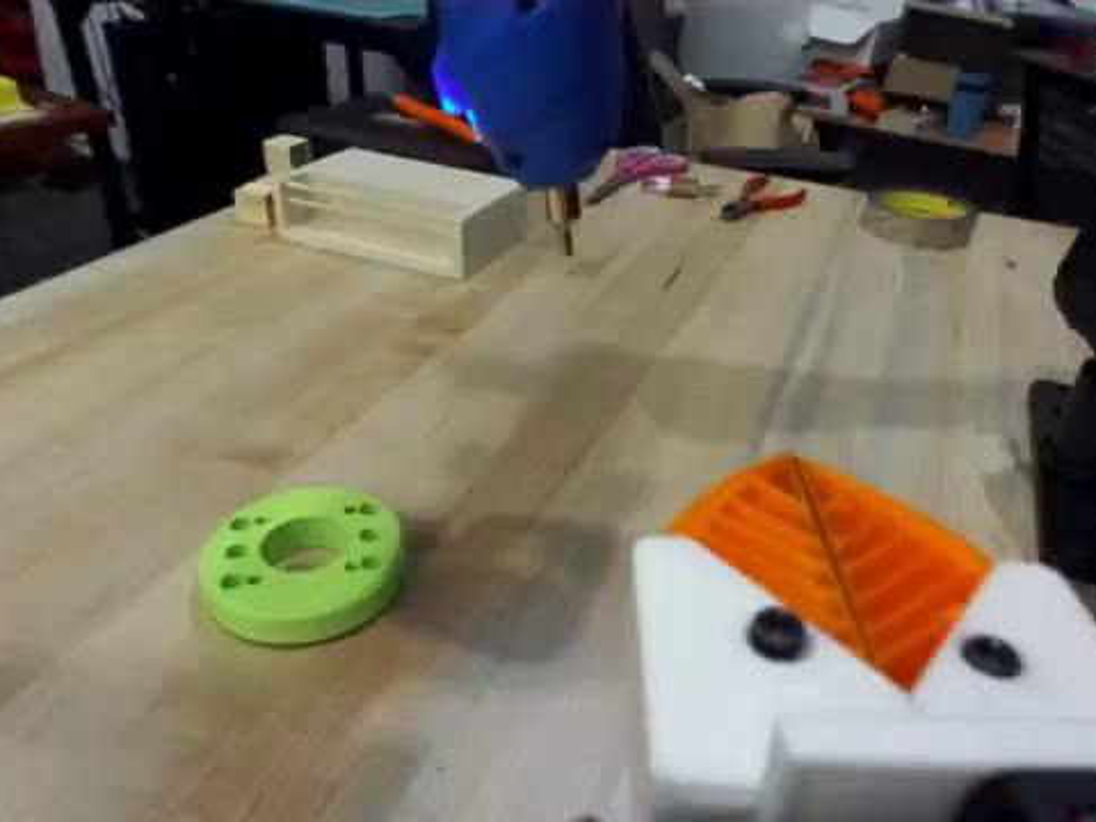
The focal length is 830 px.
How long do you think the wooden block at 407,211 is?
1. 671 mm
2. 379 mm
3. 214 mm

3

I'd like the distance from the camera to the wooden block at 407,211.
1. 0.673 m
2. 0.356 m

1

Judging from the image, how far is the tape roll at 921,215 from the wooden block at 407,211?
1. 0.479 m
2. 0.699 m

1

